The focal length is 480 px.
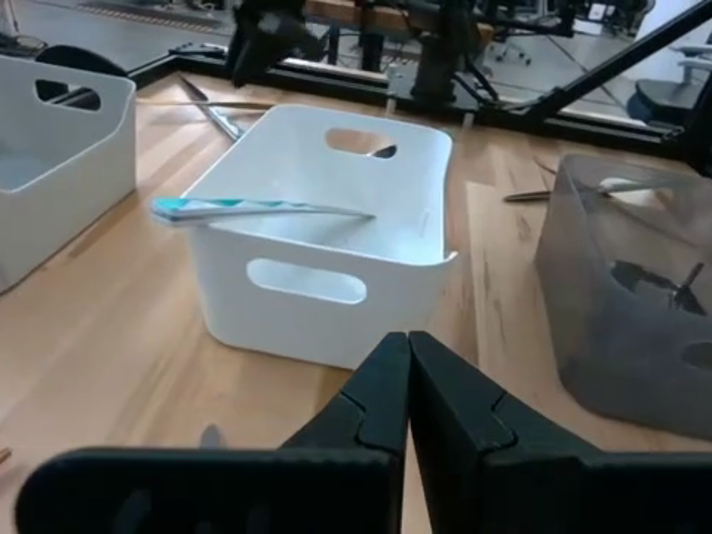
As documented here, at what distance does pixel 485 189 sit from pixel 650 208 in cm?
15.7

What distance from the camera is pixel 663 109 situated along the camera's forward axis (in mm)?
2290

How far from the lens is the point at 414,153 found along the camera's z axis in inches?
14.99

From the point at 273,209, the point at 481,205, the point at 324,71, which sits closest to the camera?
the point at 273,209

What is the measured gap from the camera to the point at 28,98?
392 mm

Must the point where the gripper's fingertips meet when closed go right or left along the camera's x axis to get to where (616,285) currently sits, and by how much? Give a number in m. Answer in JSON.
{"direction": "right", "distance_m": 0.107}

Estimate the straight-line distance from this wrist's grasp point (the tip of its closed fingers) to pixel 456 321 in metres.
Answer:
0.212

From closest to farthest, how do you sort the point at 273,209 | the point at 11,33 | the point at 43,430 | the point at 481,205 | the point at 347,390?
the point at 347,390
the point at 43,430
the point at 273,209
the point at 481,205
the point at 11,33

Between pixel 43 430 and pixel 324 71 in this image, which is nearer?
pixel 43 430

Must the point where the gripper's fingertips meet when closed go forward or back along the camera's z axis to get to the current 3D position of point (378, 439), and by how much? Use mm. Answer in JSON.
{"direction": "back", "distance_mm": 49}

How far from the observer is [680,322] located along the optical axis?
8.18 inches

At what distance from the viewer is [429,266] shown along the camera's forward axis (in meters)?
0.216

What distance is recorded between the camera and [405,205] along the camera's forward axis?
1.307ft

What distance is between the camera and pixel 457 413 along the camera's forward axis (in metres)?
0.067

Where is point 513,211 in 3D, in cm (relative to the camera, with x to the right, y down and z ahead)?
(15.1, -5.3, 45.7)

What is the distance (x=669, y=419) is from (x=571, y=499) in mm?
265

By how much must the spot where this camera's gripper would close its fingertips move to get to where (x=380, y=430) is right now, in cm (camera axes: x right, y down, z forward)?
(-1.0, 0.1, -4.7)

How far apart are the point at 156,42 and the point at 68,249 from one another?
4.270 meters

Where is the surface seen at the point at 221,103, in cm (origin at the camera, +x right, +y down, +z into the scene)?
(-16.6, -20.3, 59.9)

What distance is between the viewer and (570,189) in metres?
0.304

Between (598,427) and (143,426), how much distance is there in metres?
0.232

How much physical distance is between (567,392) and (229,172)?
0.238m

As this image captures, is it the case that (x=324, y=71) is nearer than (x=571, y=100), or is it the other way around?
(x=571, y=100)

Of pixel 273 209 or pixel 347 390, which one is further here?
pixel 273 209

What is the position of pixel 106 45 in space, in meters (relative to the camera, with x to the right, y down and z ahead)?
(-1.875, -1.666, 3.642)

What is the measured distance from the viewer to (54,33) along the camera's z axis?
12.211 ft

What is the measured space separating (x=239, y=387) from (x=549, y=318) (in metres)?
0.205
